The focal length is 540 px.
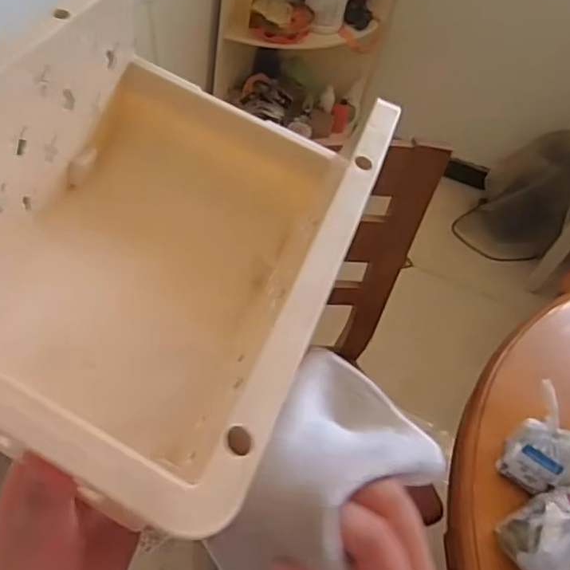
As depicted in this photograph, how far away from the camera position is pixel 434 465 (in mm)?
298

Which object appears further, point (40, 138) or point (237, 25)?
point (237, 25)

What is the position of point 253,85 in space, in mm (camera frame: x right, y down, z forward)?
(-136, -827, 2200)

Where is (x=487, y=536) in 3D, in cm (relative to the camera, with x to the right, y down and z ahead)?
(26.9, 33.9, 82.3)

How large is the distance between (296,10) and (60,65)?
1782 millimetres

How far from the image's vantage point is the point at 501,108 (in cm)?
218.9

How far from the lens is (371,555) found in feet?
0.815

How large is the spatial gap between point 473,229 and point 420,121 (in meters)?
0.505

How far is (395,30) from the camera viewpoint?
2.163 m

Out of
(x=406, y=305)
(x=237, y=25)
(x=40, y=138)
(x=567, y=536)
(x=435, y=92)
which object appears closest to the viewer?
(x=40, y=138)

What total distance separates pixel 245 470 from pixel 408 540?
11.6 cm

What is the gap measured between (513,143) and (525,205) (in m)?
0.264

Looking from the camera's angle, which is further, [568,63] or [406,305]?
[568,63]

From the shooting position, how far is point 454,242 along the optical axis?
2.390 metres

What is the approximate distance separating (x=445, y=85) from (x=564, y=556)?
1899 mm

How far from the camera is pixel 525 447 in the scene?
0.851 metres

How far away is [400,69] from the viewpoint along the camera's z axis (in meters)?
2.258

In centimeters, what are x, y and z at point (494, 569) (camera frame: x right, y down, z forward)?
(27.1, 37.5, 80.6)

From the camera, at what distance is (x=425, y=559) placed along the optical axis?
0.891 feet

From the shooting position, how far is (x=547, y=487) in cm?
83.7

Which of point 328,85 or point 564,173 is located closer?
point 564,173

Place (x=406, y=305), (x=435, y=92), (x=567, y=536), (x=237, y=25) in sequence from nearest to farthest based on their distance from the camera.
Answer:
(x=567, y=536), (x=406, y=305), (x=237, y=25), (x=435, y=92)

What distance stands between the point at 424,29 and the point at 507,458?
1776mm
